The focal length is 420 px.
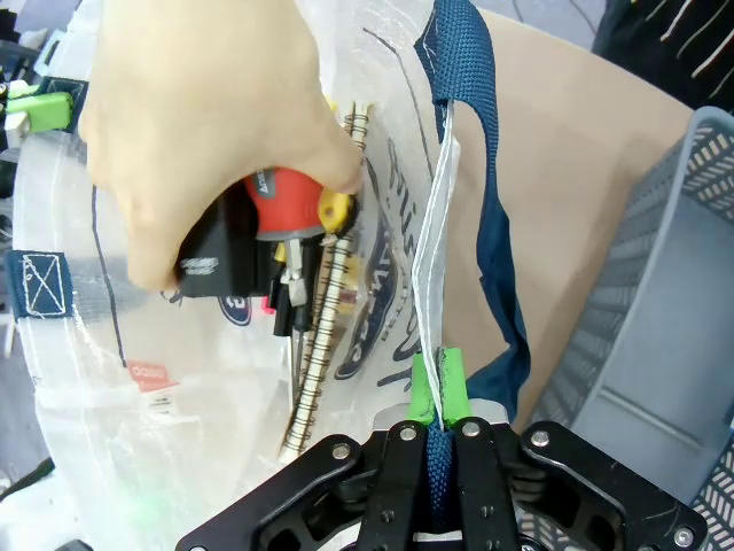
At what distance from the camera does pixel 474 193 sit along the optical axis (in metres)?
0.344

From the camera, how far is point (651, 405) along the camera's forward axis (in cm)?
32.0

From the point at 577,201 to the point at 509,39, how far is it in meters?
0.171

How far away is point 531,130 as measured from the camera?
346 mm

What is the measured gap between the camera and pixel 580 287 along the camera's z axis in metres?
0.342

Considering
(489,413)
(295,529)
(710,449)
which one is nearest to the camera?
(295,529)

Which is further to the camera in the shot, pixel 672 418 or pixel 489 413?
pixel 672 418

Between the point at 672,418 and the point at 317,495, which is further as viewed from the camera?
the point at 672,418

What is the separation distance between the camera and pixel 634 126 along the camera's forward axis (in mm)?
335

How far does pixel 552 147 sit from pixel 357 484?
0.352 meters

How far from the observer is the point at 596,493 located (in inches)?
2.94

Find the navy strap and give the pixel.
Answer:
(468, 71)

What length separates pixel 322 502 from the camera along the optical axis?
0.296ft

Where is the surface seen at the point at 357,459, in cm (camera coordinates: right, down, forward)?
(-0.3, 4.3, 9.5)

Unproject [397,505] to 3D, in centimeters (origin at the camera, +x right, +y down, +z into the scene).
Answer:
(0.6, 4.7, 8.0)

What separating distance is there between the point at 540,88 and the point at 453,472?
368 mm

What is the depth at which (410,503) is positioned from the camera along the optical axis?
8.0cm

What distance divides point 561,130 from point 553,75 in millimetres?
58
